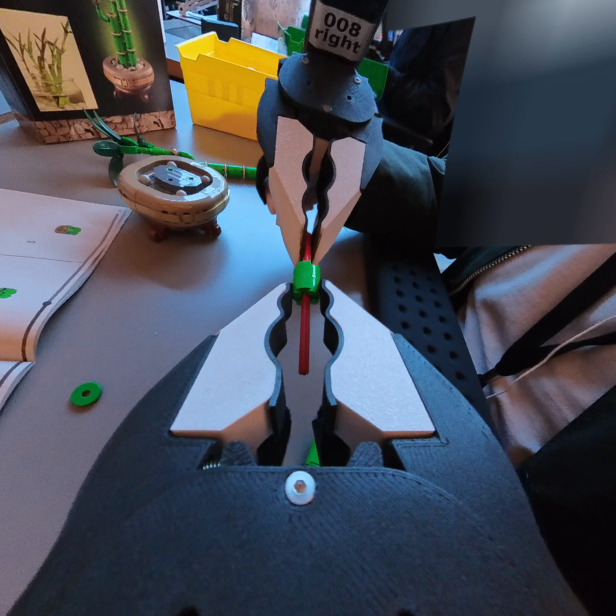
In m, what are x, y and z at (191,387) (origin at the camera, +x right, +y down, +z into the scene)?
(-0.034, 0.023, 0.075)

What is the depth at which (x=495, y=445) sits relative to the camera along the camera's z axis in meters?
0.061

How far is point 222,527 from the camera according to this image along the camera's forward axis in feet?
0.148

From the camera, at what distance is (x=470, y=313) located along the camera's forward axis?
292 millimetres

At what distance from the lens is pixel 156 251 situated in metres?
0.267

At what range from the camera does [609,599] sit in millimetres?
150

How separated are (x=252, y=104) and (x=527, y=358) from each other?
53.2 cm

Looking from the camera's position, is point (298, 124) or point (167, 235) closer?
point (298, 124)

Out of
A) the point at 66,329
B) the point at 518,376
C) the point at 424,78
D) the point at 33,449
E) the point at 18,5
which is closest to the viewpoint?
the point at 33,449

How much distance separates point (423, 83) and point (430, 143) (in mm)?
170

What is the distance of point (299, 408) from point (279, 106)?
0.217 m

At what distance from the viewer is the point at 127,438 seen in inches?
2.47

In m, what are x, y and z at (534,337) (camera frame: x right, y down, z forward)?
(0.185, 0.024, 0.211)

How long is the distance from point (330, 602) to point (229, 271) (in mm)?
263

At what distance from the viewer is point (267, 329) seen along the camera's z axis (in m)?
0.098

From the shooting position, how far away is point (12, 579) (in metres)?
0.121

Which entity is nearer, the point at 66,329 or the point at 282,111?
the point at 282,111

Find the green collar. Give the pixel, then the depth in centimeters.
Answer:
[305,280], 14.0 centimeters
